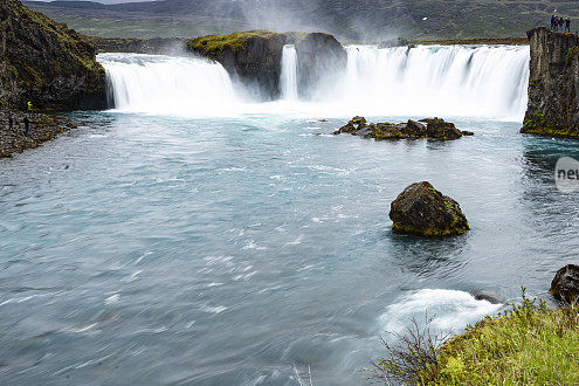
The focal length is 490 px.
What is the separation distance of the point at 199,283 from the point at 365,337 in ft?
17.6

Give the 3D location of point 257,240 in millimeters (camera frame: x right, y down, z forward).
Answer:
(-1022, 1594, 17074)

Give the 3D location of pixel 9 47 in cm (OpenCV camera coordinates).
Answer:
(-2742, -1453, 5186)

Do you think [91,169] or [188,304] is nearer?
[188,304]

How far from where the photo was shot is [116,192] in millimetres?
24160

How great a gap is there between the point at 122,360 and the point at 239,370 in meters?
2.47

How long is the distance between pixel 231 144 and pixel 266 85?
3794 centimetres

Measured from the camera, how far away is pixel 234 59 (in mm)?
70710

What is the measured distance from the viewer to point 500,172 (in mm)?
26150

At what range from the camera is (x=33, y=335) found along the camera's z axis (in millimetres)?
11774

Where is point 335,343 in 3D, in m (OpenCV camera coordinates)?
(0.99, 3.15, 10.43)

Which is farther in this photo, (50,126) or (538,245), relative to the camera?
(50,126)

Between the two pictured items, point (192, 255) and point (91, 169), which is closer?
point (192, 255)

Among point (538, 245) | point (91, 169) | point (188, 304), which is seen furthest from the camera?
point (91, 169)

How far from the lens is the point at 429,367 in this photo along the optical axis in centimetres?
737

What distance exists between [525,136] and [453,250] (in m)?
28.3

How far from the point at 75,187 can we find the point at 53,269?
10273 mm

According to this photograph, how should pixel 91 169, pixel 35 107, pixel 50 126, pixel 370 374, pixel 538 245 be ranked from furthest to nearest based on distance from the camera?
pixel 35 107
pixel 50 126
pixel 91 169
pixel 538 245
pixel 370 374

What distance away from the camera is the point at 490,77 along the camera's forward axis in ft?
178

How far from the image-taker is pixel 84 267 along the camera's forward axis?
15449 mm

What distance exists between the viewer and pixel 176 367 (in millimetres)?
10115

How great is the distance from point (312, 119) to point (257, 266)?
39351 mm

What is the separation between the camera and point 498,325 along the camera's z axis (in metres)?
8.38
